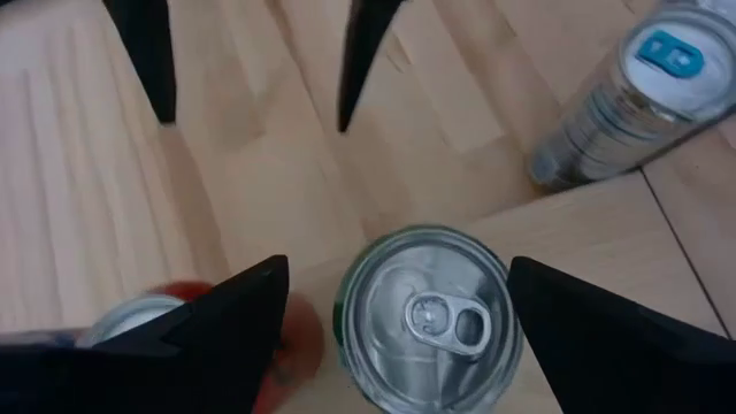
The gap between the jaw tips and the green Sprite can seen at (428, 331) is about 0.019m.
